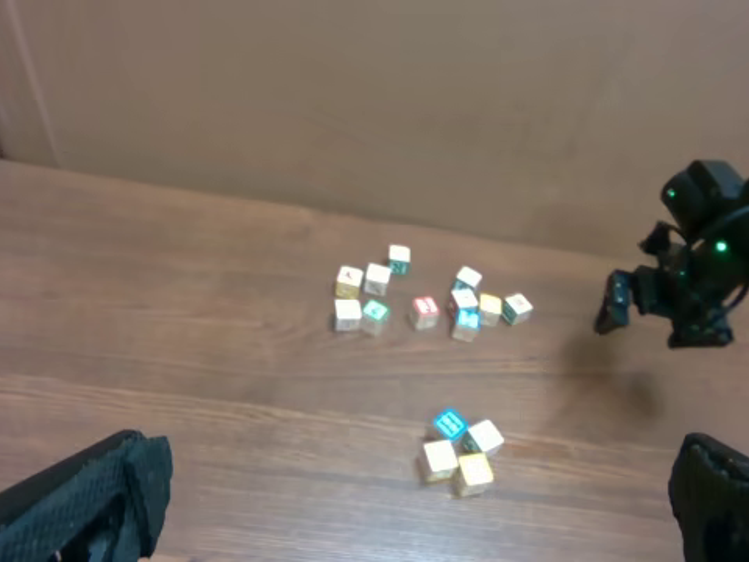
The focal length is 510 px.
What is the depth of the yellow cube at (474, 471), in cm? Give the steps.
Physical size ≈ 4.1 cm
Edges: (474, 453), (474, 494)
Apparent size = 494 - 453 = 41 px
Distance = focal length · physical size / apparent size = 510 · 4.1 / 41 = 51.0 cm
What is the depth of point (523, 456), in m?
0.593
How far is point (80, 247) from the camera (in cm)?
68.6
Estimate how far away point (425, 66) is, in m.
0.692
